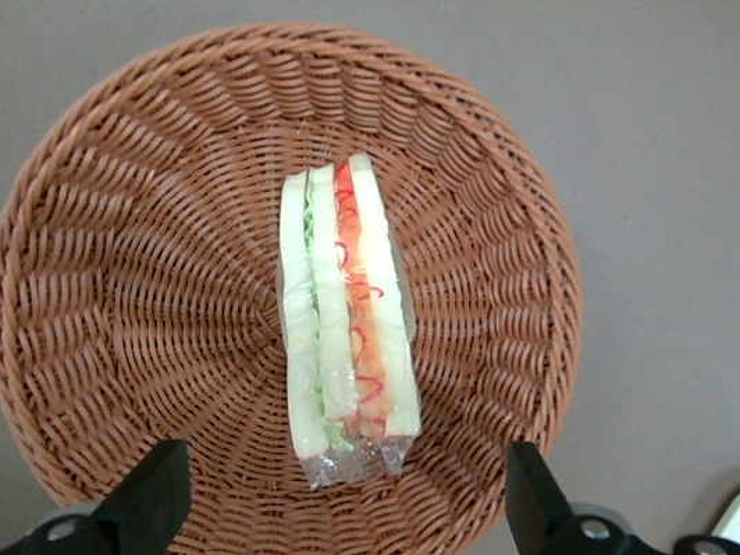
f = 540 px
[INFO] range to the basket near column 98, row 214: 0.290 m
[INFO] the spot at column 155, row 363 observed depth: 0.310 m
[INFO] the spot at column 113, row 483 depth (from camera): 0.291 m
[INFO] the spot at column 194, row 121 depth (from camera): 0.286 m
